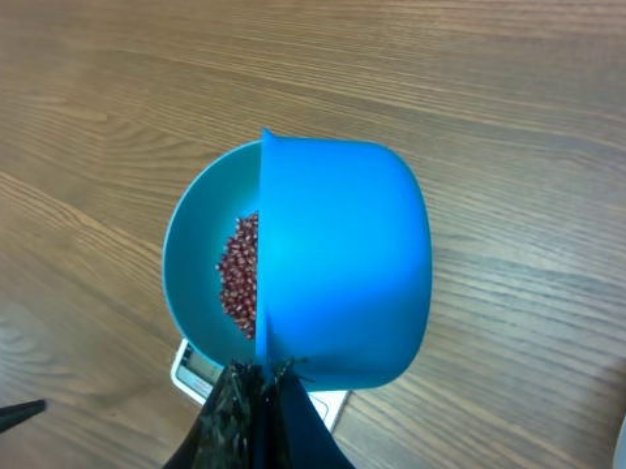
the point at x=584, y=203 distance from lens	33.4 centimetres
the point at x=71, y=181 depth (from camera)	49.9 centimetres
the point at x=213, y=25 distance from viewpoint	48.5 centimetres
viewer distance to the point at x=462, y=261	35.0 centimetres
